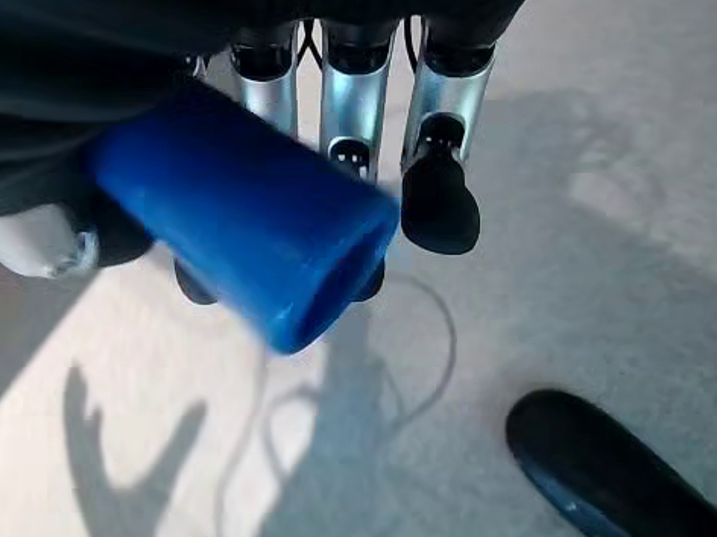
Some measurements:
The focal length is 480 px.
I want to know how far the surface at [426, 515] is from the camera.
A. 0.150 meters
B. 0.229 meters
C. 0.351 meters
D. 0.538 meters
C
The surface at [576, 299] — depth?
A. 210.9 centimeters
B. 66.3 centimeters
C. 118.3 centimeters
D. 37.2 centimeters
D
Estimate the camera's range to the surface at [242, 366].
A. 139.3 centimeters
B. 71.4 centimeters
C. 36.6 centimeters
C
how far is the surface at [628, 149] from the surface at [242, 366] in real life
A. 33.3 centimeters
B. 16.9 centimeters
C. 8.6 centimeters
A
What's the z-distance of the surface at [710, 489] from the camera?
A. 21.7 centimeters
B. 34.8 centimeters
B
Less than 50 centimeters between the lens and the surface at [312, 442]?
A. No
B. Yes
B
